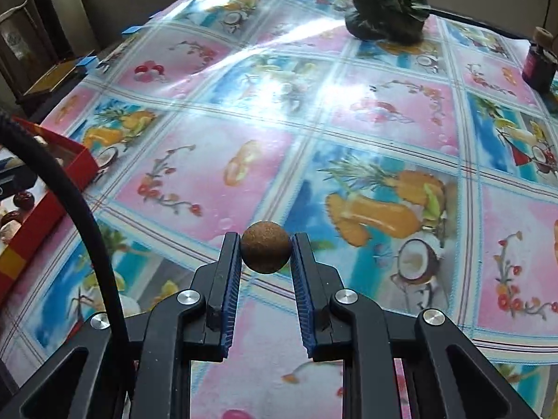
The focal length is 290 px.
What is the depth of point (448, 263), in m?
0.158
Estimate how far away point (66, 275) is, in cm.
18.5
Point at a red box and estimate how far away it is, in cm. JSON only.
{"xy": [46, 213], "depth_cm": 20.5}
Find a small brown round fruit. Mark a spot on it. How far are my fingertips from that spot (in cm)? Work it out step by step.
Where the fingertips would meet: pixel (262, 249), depth ~ 12.9 cm
Small brown round fruit: pixel (264, 243), depth ~ 10.9 cm
Forward = object depth - fingertip depth = 10.9 - 12.9 = -2.0 cm
Right of the fingertips ~ 0.0 cm
Down from the fingertips ~ -0.8 cm
Distance = sqrt(forward**2 + right**2 + down**2) = sqrt((-2.0)**2 + 0.0**2 + (-0.8)**2) = 2.2 cm
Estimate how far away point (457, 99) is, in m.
0.264
